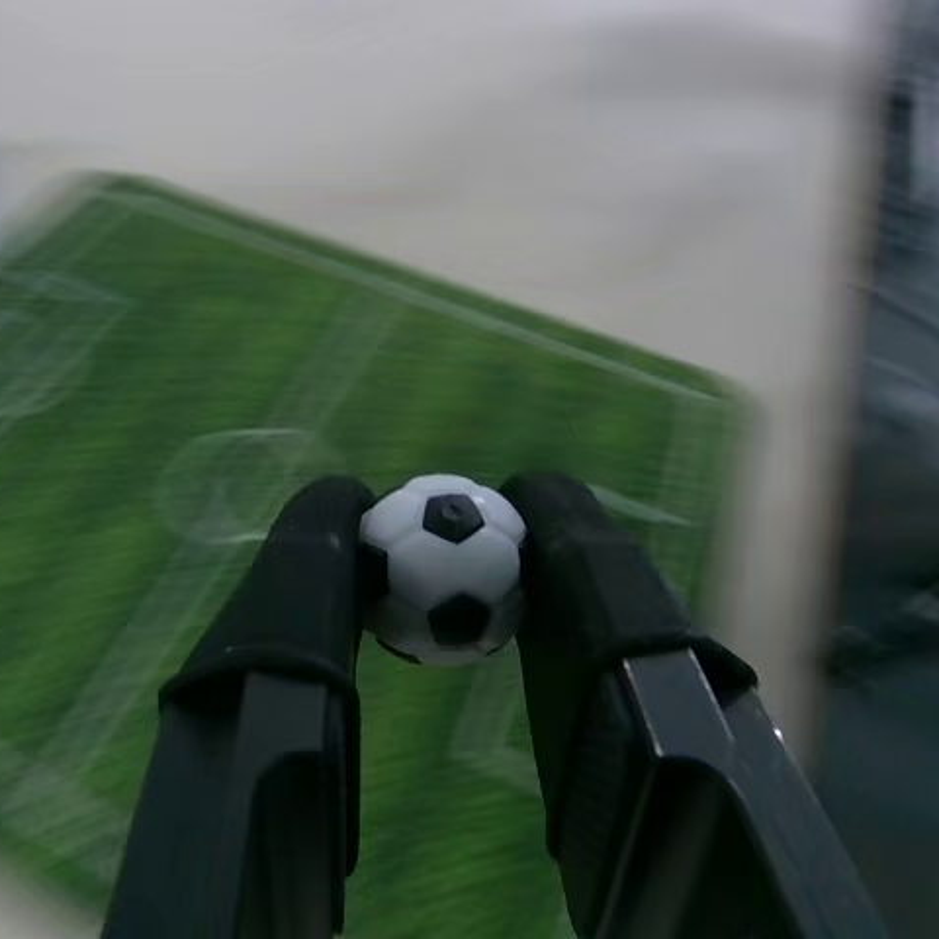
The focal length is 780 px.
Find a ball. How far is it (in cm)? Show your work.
Pixel: (441, 538)
Opposite edges: (443, 476), (443, 664)
Size in pixels = 664 − 476 = 188 px
True size ≈ 2.2 cm
Distance from the camera = focal length × true size ÷ size in pixels = 780 × 2.2 ÷ 188 = 9.1 cm
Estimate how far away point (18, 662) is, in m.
0.176
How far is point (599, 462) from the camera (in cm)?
21.2
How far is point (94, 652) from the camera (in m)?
0.178
